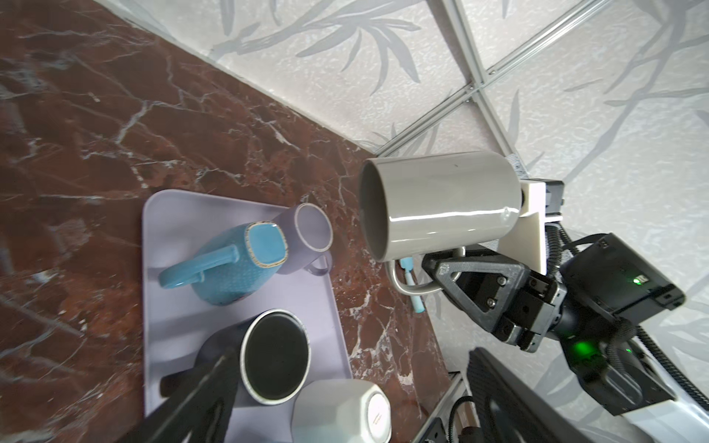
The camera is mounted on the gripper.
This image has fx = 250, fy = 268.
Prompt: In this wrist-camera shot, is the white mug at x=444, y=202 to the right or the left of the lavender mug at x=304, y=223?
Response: right

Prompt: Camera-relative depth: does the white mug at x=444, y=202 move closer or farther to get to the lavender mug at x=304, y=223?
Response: farther

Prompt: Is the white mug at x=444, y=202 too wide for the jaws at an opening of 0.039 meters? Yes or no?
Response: Yes

